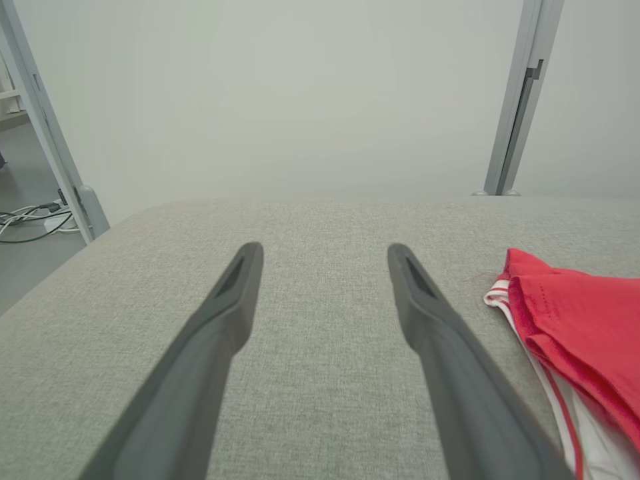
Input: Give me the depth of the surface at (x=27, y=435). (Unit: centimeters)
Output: 19.3
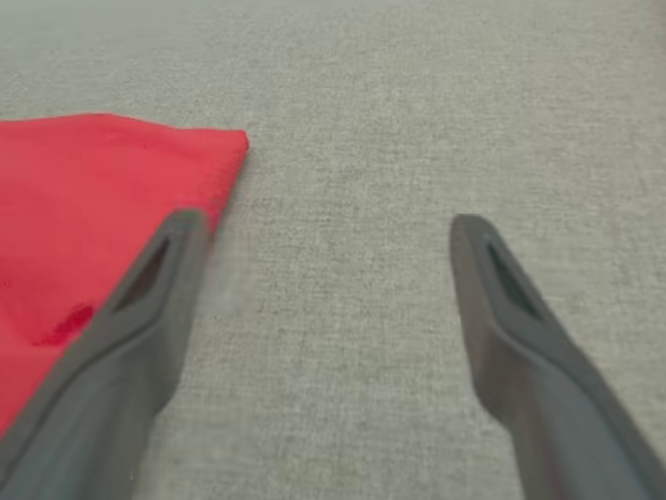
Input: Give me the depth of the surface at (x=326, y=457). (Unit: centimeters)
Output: 16.3
